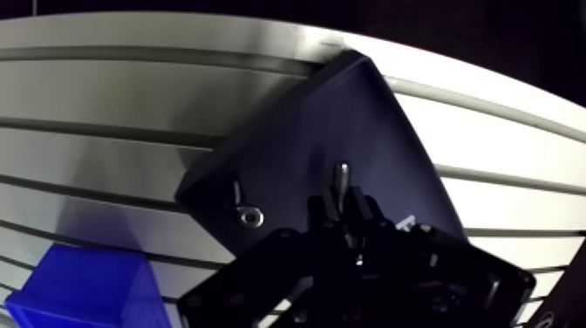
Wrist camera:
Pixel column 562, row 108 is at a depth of 18.5 cm.
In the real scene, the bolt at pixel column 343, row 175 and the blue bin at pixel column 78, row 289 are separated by 19.0 cm, point to point.
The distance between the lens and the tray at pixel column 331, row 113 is 18.0 cm.
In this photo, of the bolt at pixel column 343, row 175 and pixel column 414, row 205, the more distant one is pixel column 414, row 205.
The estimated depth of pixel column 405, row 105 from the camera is 18.6 cm.
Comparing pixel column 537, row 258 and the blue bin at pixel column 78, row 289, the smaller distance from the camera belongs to the blue bin at pixel column 78, row 289.
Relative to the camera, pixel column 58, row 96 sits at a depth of 17.6 cm.
